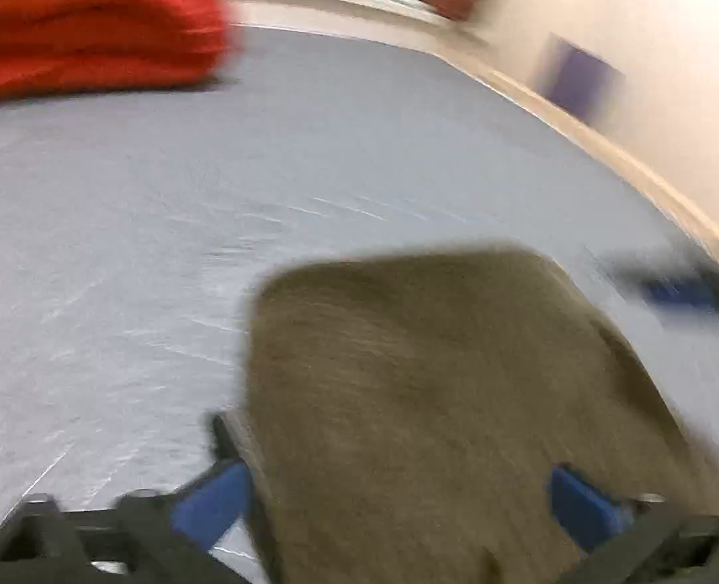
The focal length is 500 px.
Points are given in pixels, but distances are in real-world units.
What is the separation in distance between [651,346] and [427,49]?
1296 millimetres

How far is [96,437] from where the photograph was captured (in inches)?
9.21

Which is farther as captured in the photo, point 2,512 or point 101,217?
point 101,217

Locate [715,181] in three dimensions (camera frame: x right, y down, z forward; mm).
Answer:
(1010, -355, 1138)

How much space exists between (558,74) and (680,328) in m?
1.10

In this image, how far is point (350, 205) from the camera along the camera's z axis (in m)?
0.52

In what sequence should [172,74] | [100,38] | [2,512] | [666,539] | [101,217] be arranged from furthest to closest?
[172,74], [100,38], [101,217], [2,512], [666,539]

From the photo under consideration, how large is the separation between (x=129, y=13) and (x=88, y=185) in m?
0.33

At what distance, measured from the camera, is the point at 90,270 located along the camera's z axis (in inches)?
13.05

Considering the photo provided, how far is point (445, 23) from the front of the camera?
1407 mm

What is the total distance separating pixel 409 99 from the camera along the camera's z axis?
0.94 meters

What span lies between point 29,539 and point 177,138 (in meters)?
0.54

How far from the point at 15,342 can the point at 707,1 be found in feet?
5.65

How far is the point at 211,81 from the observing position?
728mm

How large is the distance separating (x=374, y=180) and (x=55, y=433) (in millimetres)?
448

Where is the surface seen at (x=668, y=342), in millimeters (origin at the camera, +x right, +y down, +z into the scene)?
(361, 51, 497)

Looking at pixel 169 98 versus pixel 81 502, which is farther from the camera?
pixel 169 98

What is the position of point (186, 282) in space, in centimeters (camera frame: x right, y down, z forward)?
(-12.8, -0.9, 35.2)

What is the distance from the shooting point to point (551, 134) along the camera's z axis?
1.10m

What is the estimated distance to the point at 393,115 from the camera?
822 millimetres

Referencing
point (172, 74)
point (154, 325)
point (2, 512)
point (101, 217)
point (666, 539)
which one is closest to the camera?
point (666, 539)

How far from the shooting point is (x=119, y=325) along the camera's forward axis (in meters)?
0.30

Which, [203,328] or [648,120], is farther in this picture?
[648,120]
